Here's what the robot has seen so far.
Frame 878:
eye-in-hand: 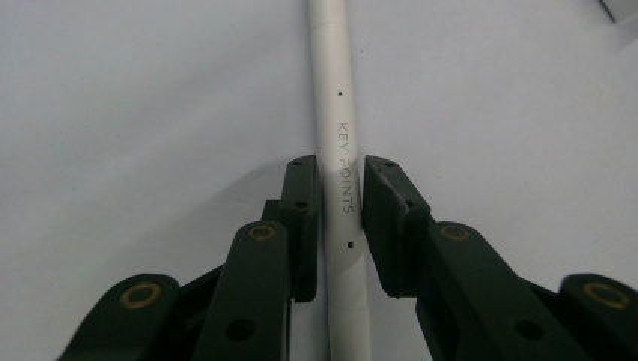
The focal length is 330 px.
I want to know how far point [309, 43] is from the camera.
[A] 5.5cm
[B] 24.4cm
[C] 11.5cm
C
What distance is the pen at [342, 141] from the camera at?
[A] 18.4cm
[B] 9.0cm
B
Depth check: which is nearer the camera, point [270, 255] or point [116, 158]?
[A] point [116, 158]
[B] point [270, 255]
B
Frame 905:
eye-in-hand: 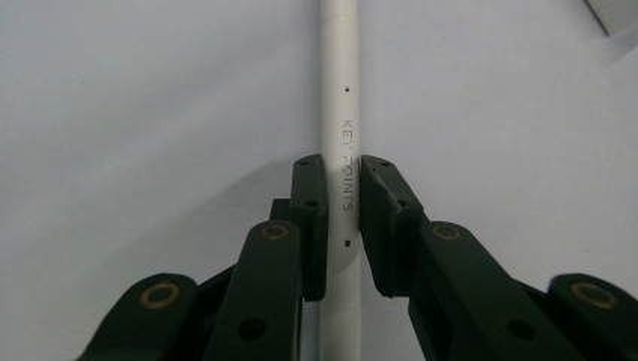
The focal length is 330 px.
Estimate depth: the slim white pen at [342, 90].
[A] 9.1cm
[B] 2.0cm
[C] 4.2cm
A
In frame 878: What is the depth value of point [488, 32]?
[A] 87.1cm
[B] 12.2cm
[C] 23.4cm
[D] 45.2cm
B
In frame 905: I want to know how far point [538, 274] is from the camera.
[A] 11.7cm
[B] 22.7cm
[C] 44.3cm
A
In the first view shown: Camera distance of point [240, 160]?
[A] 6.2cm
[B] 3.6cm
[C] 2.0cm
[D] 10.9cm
D
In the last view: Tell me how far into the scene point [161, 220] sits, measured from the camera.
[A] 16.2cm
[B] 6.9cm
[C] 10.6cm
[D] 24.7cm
C
